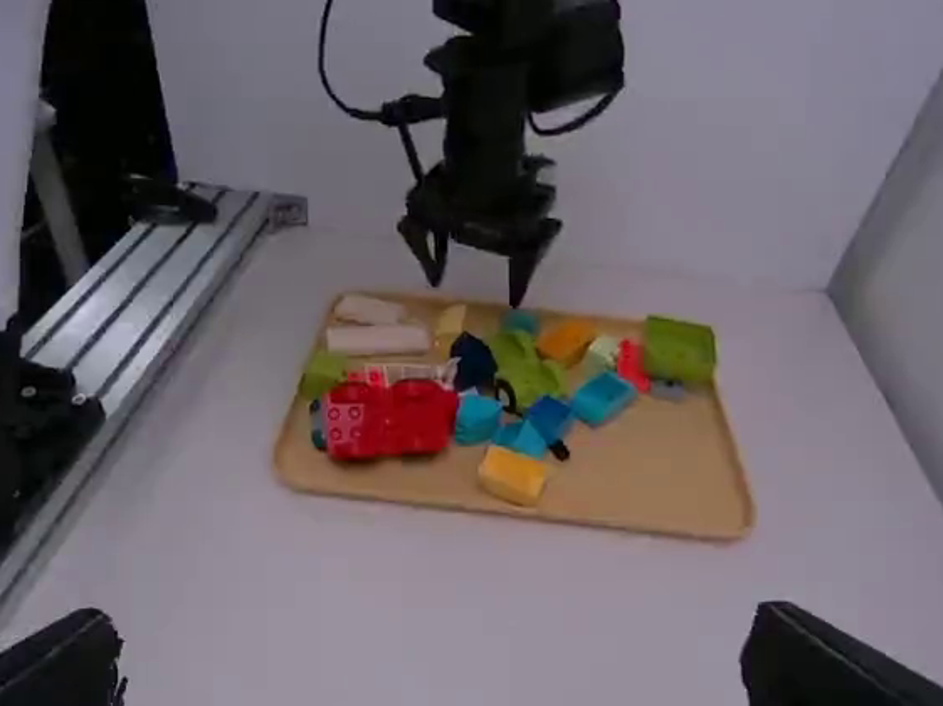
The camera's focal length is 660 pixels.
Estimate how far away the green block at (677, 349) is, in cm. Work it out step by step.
Real size ~ 6.2 cm
Edges: (644, 345), (714, 355)
Size in the image = sqrt((714 - 644)**2 + (355 - 345)**2) = 71 px
Depth = focal length * real size / size in the image = 660 * 6.2 / 71 = 57.6 cm
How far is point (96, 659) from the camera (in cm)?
8.9
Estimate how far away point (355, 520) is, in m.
0.491
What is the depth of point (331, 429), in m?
0.507
